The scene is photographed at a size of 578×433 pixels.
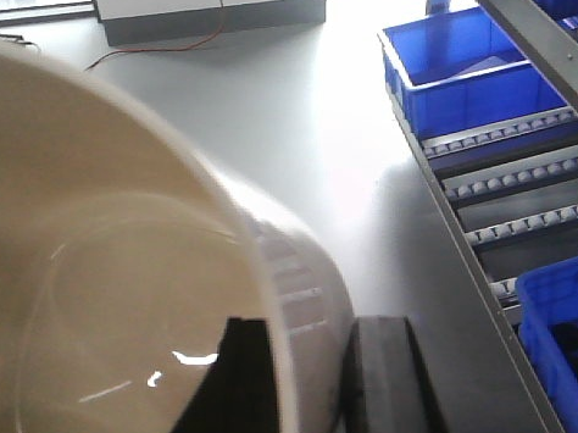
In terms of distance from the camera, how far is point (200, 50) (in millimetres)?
2213

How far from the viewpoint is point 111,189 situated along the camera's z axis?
168 millimetres

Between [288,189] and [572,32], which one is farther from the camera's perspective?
[288,189]

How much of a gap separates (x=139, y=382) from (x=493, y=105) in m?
1.34

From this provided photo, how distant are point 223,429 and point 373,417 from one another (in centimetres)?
2.2

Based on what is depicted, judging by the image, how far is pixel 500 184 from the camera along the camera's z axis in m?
1.28

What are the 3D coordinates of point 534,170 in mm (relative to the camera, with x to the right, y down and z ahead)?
(534, -101, 1280)

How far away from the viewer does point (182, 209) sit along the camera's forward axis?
169 mm

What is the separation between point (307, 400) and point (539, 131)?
1.40m

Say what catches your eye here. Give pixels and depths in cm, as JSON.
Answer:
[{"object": "white bin", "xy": [81, 292], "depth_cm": 17.9}]

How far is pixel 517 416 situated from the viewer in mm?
1104

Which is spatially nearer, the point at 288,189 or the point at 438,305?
the point at 438,305

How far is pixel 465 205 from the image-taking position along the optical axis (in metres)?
1.28

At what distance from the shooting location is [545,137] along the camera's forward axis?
1.34m

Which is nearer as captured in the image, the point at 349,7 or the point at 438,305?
the point at 438,305

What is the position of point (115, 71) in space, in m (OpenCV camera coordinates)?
(-0.607, -0.511, 2.138)

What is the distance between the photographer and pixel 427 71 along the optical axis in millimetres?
1613

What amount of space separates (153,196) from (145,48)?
7.319 ft
